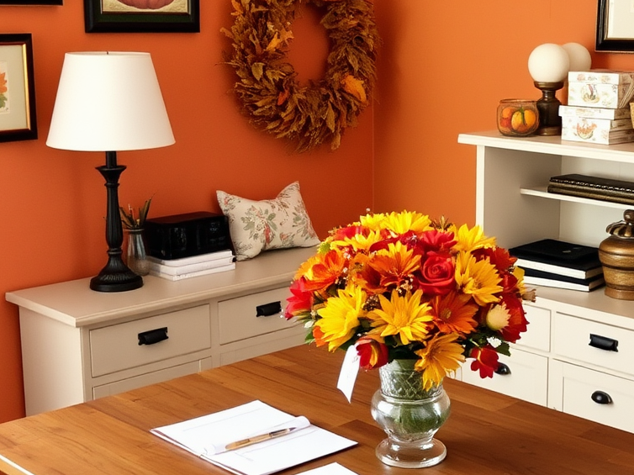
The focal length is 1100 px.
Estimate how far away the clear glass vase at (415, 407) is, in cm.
193.8
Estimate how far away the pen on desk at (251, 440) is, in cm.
202.5
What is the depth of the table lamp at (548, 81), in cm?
351.6
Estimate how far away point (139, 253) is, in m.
3.52
